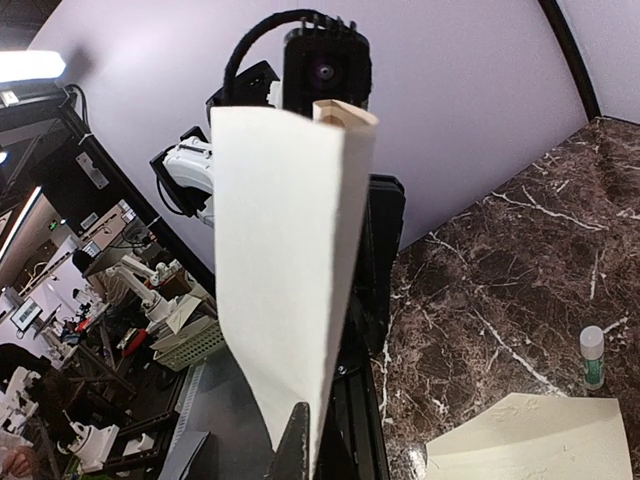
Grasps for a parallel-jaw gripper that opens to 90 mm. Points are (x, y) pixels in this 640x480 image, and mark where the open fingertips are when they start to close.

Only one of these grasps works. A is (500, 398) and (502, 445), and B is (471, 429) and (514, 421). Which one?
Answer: A

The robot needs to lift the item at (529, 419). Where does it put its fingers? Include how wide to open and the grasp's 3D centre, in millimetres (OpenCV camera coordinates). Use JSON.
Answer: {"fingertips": [[497, 397], [507, 444]], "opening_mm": 61, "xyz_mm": [206, 192, 292]}

